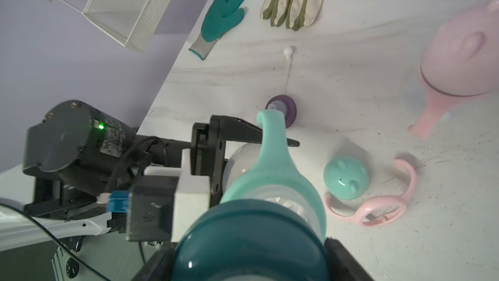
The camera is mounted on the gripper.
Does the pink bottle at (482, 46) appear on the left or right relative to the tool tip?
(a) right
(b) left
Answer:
a
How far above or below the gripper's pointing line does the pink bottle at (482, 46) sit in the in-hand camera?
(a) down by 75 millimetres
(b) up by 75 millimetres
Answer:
b
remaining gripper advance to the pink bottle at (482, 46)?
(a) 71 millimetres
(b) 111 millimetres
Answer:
b
